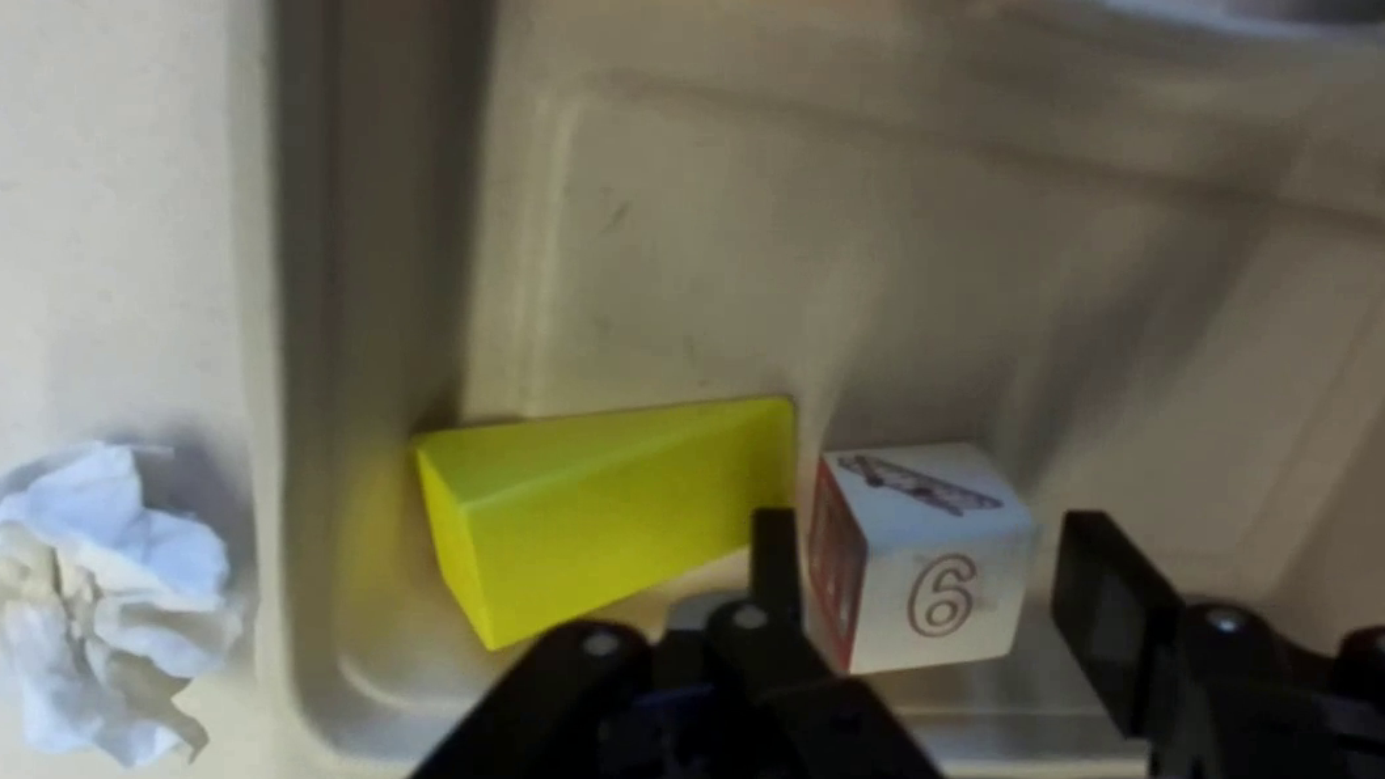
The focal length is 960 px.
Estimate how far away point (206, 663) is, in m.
0.140
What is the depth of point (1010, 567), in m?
0.161
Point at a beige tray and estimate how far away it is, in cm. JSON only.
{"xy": [954, 261], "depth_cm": 16.7}
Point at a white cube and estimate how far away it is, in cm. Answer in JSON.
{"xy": [937, 564], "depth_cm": 15.7}
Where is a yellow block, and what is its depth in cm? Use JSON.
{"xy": [615, 503], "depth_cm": 15.6}
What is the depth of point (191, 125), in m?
0.134
